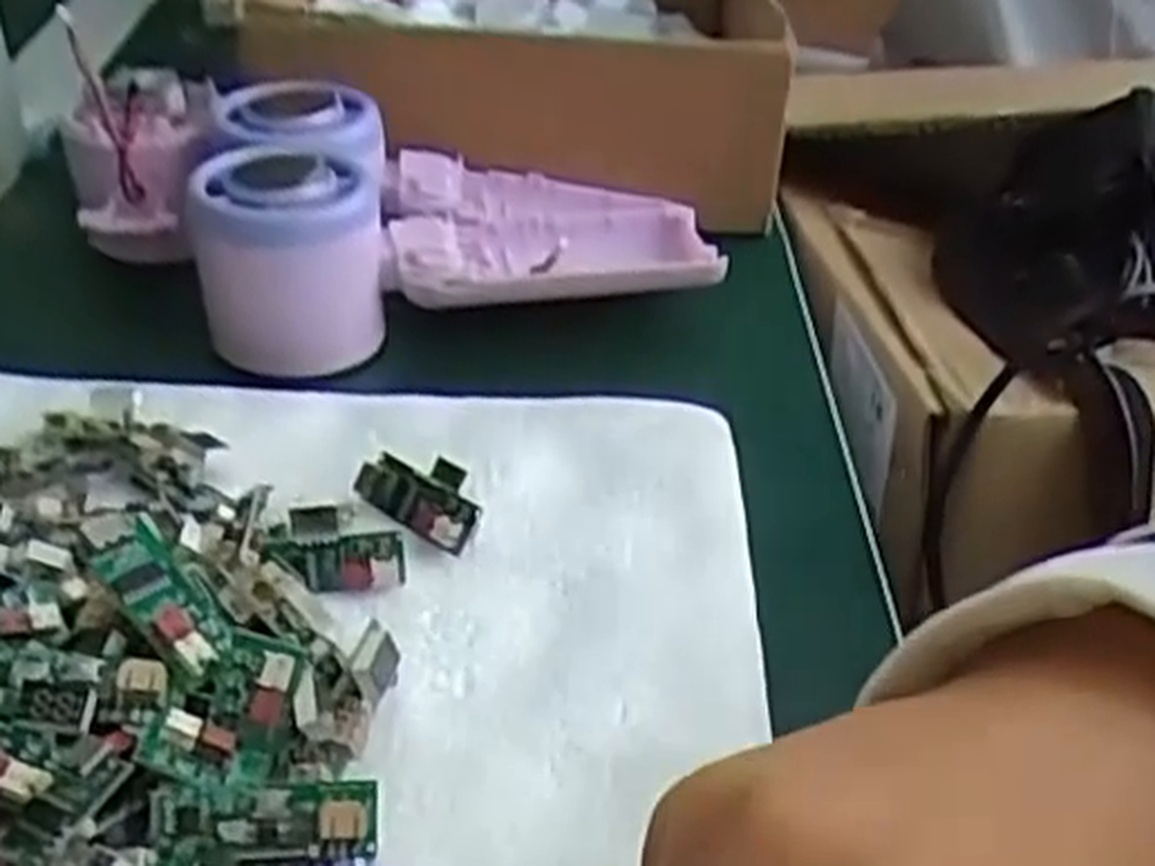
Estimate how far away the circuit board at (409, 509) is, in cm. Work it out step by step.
Edges: (363, 463), (474, 532)
Physical size ≈ 3.4 cm
Size in the image = √((474 - 363)² + (532 - 463)²) = 131 px
Focal length ≈ 1360 px
Depth = focal length × physical size / size in the image = 1360 × 3.4 / 131 = 35.3 cm
